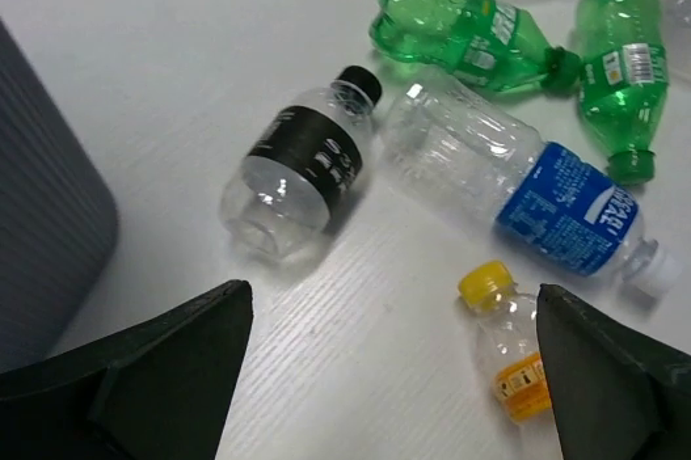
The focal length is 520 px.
Input: If you swept your eyes up from the bottom edge of the picture, which of the blue-labelled bottle at x=467, y=159 or the green bottle at x=476, y=37 would you come to first?
Output: the blue-labelled bottle
Input: Pushing it away from the image centre, which direction does the blue-labelled bottle at x=467, y=159 go: right or left?
Output: right
